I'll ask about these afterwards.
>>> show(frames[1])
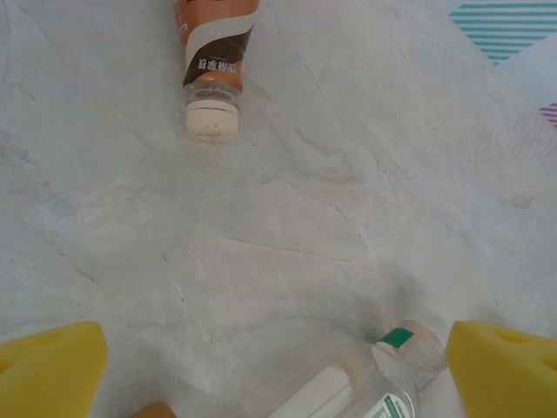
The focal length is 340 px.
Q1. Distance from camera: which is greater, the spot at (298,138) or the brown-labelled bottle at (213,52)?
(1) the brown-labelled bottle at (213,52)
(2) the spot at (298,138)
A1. (2) the spot at (298,138)

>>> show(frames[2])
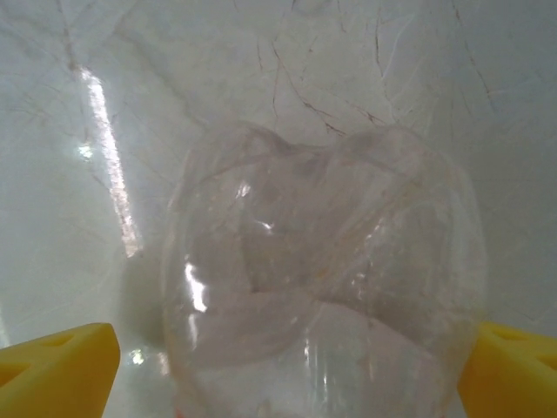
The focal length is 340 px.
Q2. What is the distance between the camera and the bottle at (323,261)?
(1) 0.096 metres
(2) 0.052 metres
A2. (1) 0.096 metres

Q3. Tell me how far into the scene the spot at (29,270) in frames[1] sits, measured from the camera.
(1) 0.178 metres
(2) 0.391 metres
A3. (1) 0.178 metres

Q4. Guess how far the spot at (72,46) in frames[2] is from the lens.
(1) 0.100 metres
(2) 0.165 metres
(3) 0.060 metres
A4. (1) 0.100 metres

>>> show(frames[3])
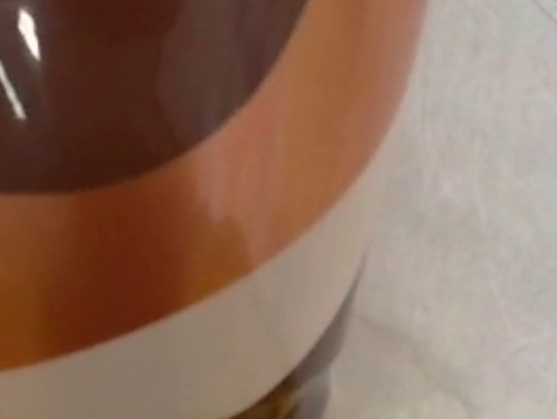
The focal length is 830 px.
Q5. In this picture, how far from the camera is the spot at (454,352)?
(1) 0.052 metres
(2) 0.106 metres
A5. (2) 0.106 metres

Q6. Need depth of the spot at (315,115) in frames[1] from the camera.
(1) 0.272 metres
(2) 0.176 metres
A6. (1) 0.272 metres

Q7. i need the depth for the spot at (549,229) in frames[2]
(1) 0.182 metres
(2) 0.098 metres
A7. (2) 0.098 metres

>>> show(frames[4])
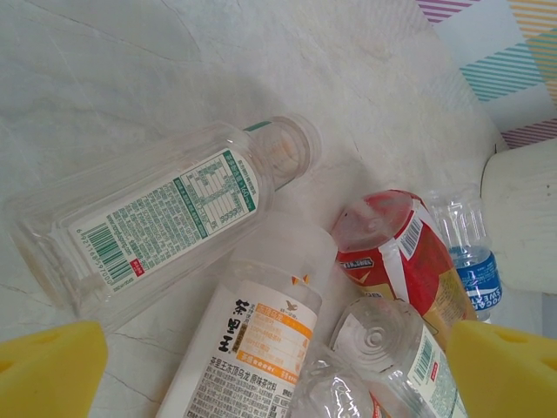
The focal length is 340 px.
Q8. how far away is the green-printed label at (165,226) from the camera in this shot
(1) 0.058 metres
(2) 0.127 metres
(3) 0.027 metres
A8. (2) 0.127 metres

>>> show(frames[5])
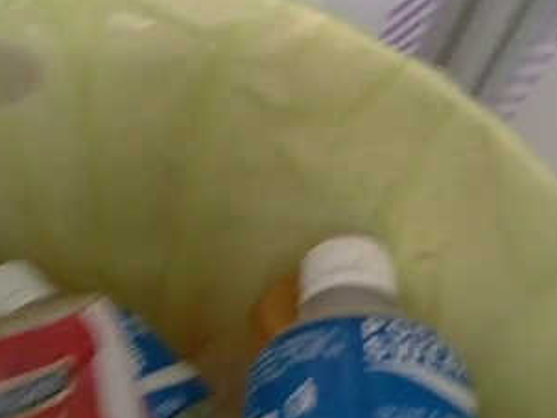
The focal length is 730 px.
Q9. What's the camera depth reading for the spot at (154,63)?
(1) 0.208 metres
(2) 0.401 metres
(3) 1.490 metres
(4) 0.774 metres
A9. (1) 0.208 metres

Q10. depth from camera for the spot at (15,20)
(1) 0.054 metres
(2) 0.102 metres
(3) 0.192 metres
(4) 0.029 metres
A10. (3) 0.192 metres

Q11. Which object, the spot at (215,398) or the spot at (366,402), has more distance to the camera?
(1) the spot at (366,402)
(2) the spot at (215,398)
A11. (2) the spot at (215,398)

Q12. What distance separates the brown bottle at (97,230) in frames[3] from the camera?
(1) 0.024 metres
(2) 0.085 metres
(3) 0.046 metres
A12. (3) 0.046 metres

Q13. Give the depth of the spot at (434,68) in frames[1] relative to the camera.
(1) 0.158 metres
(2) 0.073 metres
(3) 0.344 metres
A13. (3) 0.344 metres

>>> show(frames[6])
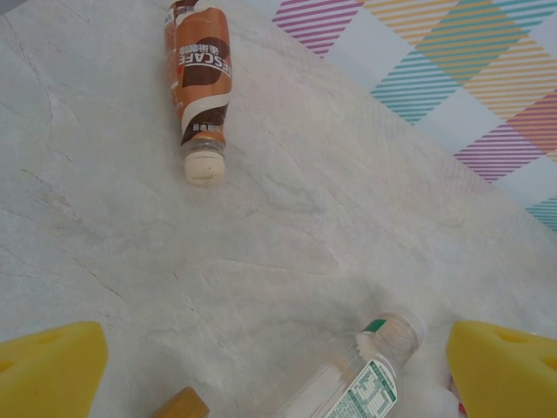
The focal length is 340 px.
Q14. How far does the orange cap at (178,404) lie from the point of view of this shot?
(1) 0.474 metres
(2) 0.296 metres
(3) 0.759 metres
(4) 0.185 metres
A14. (4) 0.185 metres

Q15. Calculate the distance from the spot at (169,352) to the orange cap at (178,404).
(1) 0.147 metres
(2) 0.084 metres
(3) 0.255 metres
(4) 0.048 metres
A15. (4) 0.048 metres

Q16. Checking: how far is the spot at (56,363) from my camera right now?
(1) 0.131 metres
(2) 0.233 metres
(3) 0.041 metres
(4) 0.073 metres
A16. (4) 0.073 metres

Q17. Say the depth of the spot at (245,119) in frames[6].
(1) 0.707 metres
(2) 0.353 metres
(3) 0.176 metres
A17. (2) 0.353 metres

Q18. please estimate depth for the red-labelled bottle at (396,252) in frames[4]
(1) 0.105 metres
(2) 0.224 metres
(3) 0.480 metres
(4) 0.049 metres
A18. (2) 0.224 metres

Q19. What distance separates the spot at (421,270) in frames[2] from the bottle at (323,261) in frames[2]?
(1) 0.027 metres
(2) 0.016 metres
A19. (1) 0.027 metres

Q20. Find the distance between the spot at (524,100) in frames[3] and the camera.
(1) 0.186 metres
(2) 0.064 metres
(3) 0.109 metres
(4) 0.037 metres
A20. (3) 0.109 metres

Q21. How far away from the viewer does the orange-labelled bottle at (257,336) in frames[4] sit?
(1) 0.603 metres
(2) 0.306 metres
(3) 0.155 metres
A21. (3) 0.155 metres

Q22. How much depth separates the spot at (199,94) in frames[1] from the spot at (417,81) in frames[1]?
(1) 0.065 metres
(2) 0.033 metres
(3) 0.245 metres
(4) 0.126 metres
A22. (4) 0.126 metres

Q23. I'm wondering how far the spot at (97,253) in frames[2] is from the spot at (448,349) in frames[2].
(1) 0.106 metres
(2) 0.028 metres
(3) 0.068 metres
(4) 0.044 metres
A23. (1) 0.106 metres

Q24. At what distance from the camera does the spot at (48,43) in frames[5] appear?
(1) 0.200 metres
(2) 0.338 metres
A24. (1) 0.200 metres

